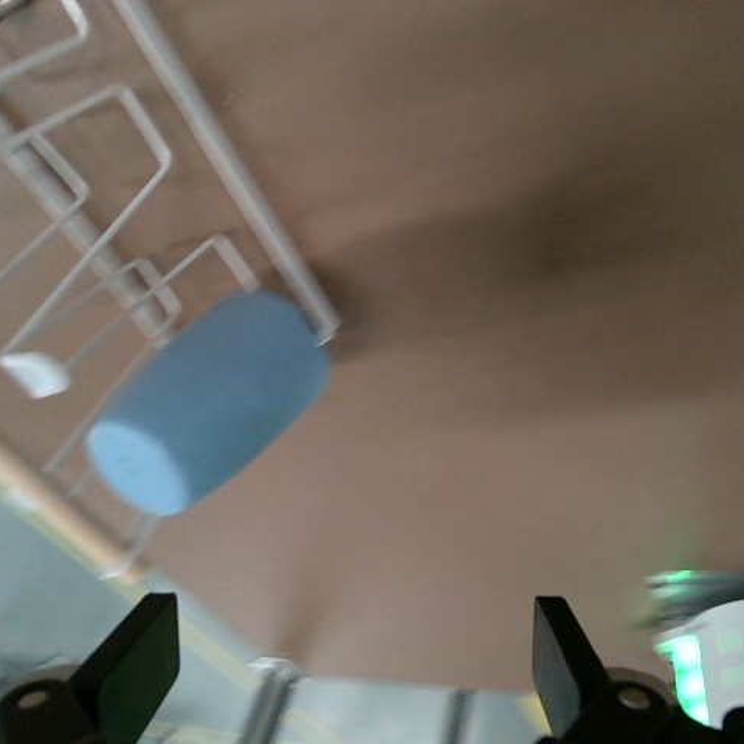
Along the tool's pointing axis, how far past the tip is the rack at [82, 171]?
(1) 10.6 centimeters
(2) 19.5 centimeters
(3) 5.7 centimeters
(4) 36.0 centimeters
(2)
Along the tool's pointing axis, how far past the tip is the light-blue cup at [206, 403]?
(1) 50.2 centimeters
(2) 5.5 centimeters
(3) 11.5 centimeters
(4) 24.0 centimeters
(3)
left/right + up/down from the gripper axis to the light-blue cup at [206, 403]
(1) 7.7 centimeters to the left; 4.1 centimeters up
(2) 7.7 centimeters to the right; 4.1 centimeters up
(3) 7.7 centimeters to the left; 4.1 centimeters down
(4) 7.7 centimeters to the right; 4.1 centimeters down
(1)
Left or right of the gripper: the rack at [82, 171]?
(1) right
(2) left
(2)
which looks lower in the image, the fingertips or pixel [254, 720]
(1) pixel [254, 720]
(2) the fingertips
(1)
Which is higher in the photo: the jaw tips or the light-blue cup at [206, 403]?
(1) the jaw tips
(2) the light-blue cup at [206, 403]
(2)
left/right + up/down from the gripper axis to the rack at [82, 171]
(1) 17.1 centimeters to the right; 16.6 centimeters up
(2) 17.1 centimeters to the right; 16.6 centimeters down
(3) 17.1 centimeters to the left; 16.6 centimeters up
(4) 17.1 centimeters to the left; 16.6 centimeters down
(3)
